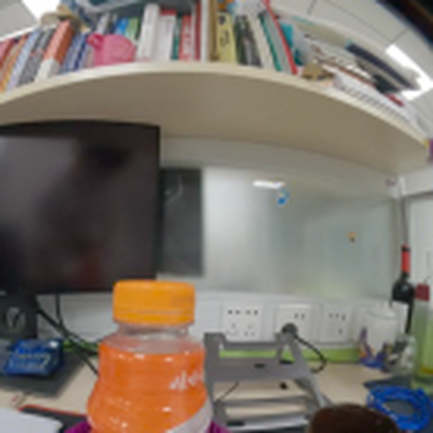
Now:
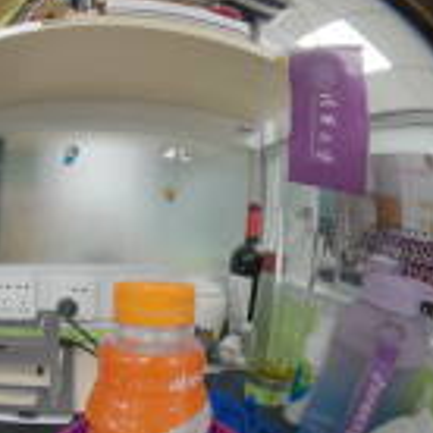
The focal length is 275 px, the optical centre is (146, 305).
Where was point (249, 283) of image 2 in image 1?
[405, 308]
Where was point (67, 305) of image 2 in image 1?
[291, 329]
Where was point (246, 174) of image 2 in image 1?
[391, 219]
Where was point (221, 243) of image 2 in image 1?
[381, 276]
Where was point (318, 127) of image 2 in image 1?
out of view
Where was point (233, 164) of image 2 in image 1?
[384, 211]
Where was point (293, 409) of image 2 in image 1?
out of view
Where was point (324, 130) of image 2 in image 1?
out of view
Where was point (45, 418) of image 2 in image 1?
hidden
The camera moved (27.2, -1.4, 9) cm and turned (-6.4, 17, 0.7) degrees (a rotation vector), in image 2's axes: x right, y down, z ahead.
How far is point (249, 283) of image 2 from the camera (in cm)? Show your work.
Match in image 1: (405, 308)
Lens distortion: too large to triangulate
Depth ≈ 47.0 cm
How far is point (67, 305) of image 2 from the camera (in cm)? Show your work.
Match in image 1: (291, 329)
Lens distortion: too large to triangulate
Depth ≈ 46.9 cm
